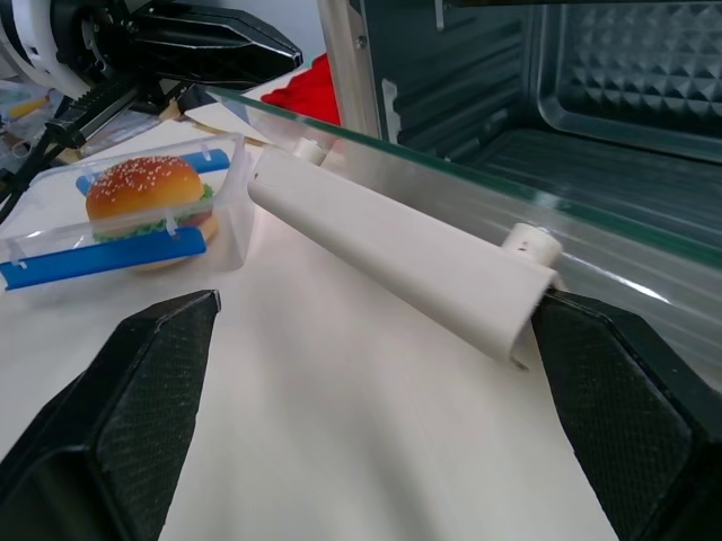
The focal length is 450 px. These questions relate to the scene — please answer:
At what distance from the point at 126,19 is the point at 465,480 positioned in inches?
9.70

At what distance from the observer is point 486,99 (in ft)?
1.062

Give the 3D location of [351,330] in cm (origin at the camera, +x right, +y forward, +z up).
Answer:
(-0.2, 26.5, -3.8)

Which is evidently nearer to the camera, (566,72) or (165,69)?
(165,69)

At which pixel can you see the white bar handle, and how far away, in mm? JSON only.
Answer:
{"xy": [395, 253], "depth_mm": 117}

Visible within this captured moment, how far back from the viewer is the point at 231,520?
188mm

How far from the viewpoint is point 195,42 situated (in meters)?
0.197

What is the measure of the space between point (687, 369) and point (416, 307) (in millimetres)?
61

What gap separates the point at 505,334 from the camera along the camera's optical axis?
9.2cm

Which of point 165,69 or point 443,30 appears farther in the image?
point 443,30

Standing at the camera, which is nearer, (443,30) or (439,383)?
(439,383)

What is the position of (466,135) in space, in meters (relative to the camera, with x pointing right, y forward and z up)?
(0.081, 0.320, 0.095)

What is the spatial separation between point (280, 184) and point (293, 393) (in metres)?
0.125

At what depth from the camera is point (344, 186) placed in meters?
0.137

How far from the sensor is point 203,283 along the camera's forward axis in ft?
1.100

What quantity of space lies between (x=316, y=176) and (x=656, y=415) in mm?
113

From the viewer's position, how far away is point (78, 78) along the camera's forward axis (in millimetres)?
213

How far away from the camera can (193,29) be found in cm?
19.7
